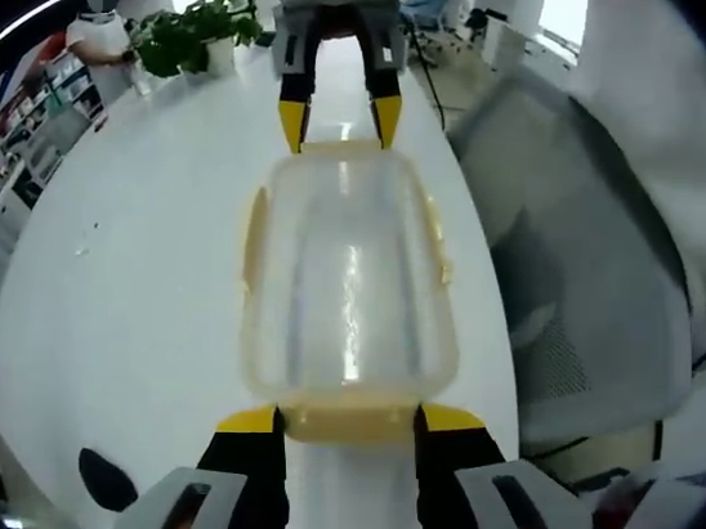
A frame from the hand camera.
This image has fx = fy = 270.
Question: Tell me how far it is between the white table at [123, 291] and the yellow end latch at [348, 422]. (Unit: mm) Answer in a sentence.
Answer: Between the white table at [123, 291] and the yellow end latch at [348, 422], the distance is 331mm.

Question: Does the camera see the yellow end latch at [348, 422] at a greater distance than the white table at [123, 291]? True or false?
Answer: False

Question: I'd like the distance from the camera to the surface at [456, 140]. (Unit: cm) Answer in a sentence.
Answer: Measured from the camera, the surface at [456, 140] is 38.6cm away.

